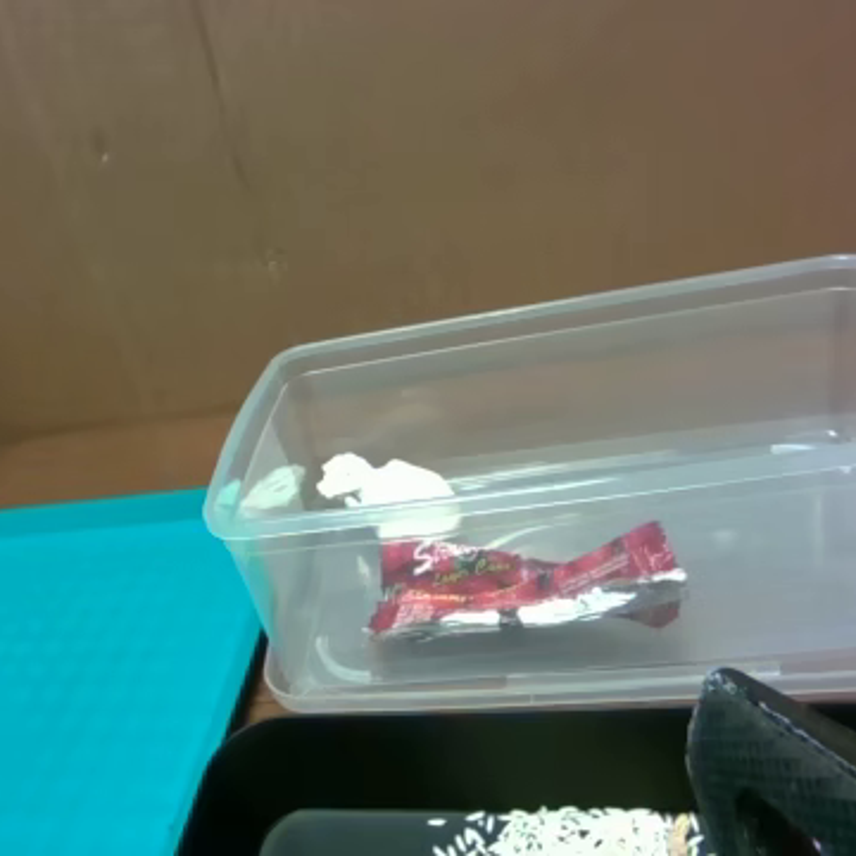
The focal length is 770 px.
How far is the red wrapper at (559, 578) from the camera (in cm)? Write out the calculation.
Actual size ≈ 11.5 cm
Edge pixels: (384, 586), (683, 574)
Apparent size = √((683 - 384)² + (586 - 574)²) = 299 px
Depth = focal length × actual size / apparent size = 770 × 11.5 / 299 = 29.6 cm
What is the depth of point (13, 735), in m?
0.365
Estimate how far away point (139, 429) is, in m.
0.676
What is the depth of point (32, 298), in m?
0.645
